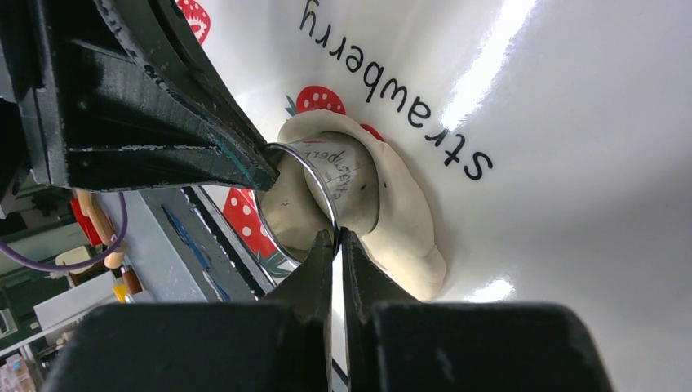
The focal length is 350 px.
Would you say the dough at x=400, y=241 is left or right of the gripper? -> It's right for the dough at x=400, y=241.
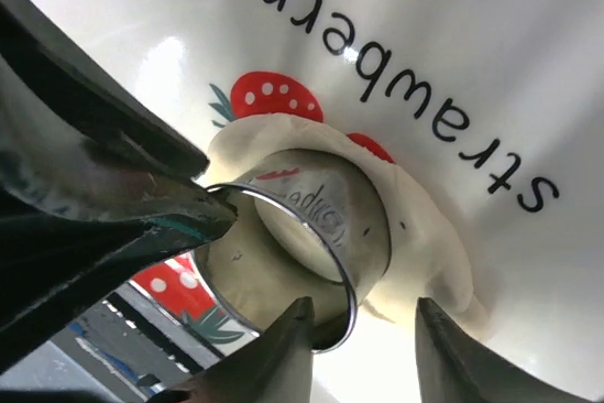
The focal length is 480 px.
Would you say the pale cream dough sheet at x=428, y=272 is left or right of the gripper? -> It's right for the pale cream dough sheet at x=428, y=272.
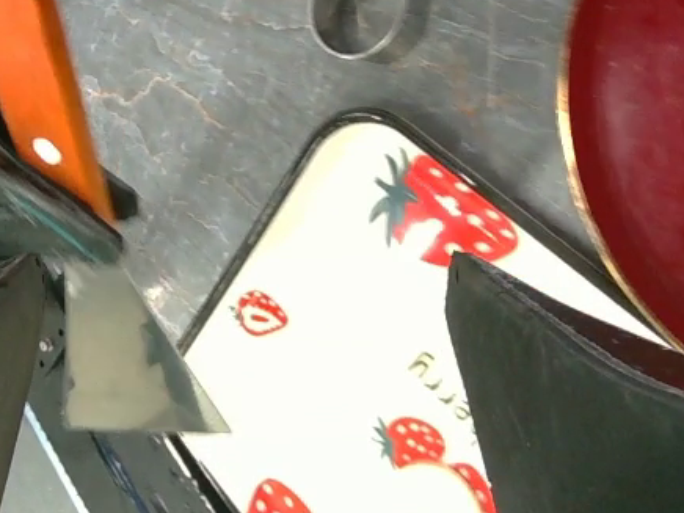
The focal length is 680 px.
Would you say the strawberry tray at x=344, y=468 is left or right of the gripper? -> It's right for the strawberry tray at x=344, y=468.
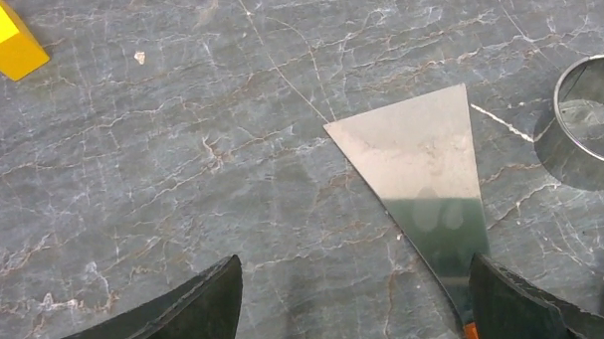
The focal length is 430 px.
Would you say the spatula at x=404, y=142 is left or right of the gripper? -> It's right for the spatula at x=404, y=142.
